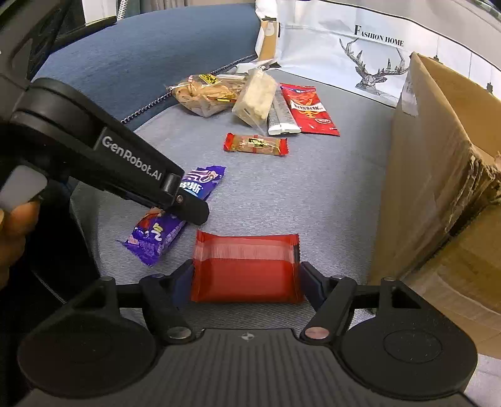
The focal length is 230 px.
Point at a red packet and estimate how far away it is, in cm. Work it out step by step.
Pixel: (235, 269)
Edge pixels: (246, 301), (249, 236)
Apparent size = sqrt((249 - 246)^2 + (301 - 236)^2) = 65 px
True size ≈ 4.0 cm
Depth = focal length * true size / apparent size = 230 * 4.0 / 65 = 14.2 cm
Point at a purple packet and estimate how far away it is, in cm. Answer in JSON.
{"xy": [153, 234], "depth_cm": 14.8}
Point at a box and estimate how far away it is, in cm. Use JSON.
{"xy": [439, 229], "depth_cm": 7.5}
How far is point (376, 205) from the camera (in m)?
0.208
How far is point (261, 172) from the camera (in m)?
0.233
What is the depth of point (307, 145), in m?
0.265
